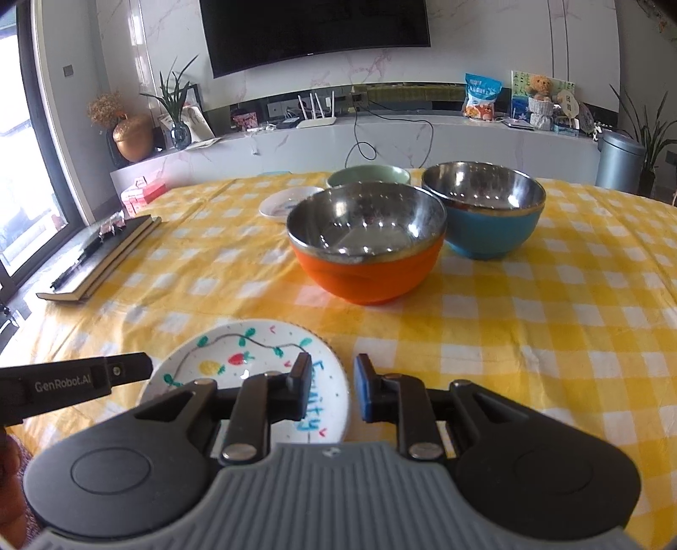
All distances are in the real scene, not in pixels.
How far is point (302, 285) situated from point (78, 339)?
0.934 feet

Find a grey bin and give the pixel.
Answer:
(620, 161)

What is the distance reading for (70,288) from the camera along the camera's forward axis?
0.334m

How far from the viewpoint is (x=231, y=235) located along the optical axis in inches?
16.46

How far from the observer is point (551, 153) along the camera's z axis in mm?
1244

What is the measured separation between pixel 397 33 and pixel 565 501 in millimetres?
1782

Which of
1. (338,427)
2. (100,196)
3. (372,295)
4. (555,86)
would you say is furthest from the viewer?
(100,196)

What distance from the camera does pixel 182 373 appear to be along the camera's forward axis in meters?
0.218

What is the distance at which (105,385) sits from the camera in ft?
0.399

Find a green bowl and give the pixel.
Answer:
(368, 176)

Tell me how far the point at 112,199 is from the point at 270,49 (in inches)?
70.10

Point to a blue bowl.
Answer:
(486,212)

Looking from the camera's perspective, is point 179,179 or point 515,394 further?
point 179,179

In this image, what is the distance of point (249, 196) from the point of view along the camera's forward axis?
1.719ft

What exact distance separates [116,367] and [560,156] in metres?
1.845

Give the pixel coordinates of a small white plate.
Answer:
(287, 201)

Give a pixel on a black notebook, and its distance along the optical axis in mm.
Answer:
(101, 254), 399 mm

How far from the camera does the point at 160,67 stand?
1.572 metres

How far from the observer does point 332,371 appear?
203 mm

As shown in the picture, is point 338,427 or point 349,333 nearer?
point 338,427

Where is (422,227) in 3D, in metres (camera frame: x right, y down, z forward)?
(0.077, -0.050, 0.264)

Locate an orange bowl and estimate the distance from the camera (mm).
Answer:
(368, 254), 209 mm

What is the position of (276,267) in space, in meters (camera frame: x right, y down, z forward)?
(-0.062, -0.019, 0.339)
